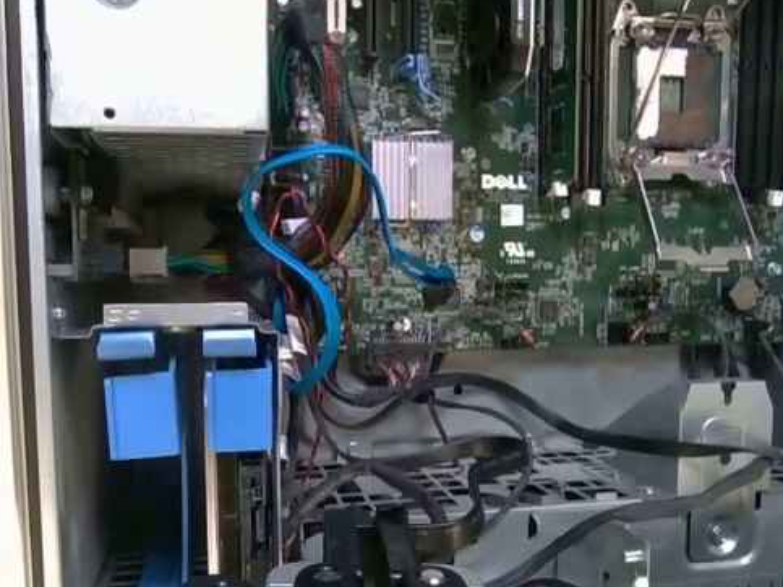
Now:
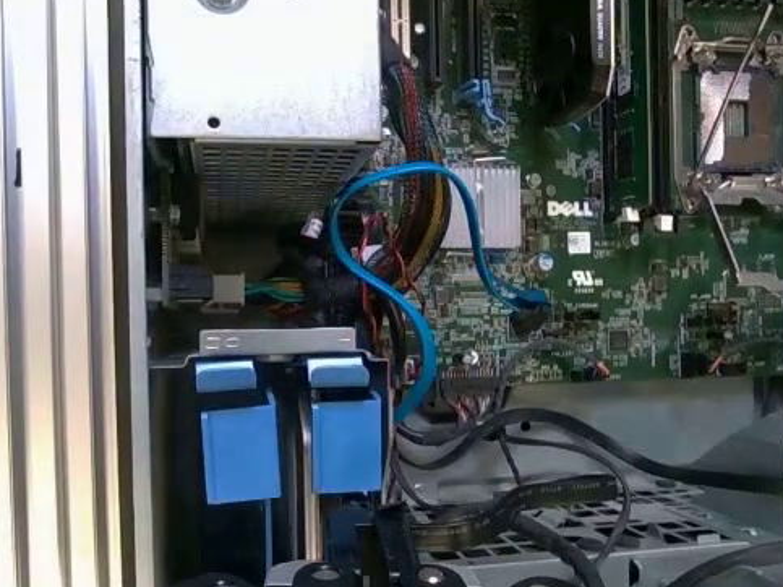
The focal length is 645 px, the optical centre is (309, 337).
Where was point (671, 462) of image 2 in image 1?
[590, 426]
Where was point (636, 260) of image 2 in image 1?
[567, 232]
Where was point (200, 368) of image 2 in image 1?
[103, 338]
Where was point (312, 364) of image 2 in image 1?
[206, 335]
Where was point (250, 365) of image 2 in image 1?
[150, 336]
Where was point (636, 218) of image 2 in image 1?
[564, 192]
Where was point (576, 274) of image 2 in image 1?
[508, 246]
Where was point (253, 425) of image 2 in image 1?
[154, 390]
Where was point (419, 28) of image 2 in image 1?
[355, 2]
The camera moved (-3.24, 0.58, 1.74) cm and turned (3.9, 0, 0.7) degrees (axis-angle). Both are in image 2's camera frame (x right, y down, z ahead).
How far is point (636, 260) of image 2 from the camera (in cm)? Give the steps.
Match in image 1: (567, 232)
Lens distortion: small
Corrected for the turn = (567, 232) rotated by (-3.9, 0, -0.7) degrees = (564, 274)
Shift in x = 564 - 636 = -72 px
Pixels from centre = 564 - 309 = 255 px
Depth = (focal length * move right - pixels from centre * move ahead) / shift = (645 * (-3.24) - 255 * 1.74) / (-72) = (-2089.8 - 443.7) / (-72) = -2533.5 / (-72) = 35.2 cm
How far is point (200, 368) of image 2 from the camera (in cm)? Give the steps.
Match in image 1: (103, 338)
Lens distortion: small
Corrected for the turn = (103, 338) rotated by (-3.9, 0, -0.7) degrees = (103, 385)
Shift in x = 103 - 200 = -97 px
Pixels from centre = 103 - 309 = -206 px
Depth = (focal length * move right - pixels from centre * move ahead) / shift = (645 * (-3.24) - (-206) * 1.74) / (-97) = (-2089.8 - (-358.44)) / (-97) = -1731.36 / (-97) = 17.8 cm
